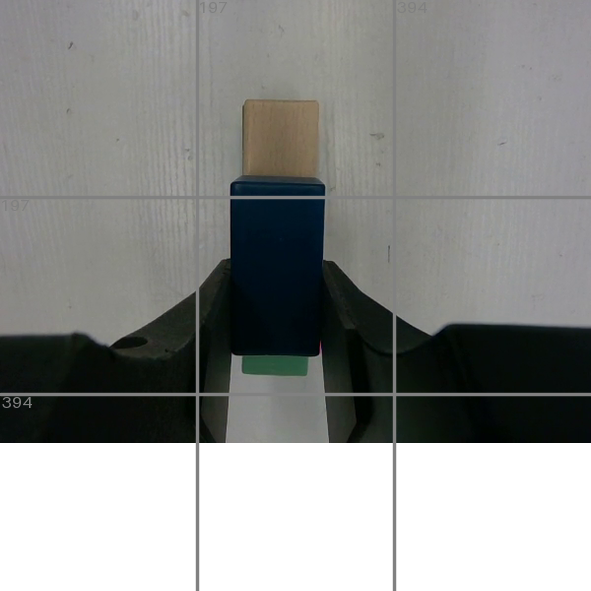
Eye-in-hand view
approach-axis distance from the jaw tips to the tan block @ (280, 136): 0.039 m
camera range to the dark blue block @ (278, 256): 0.126 m
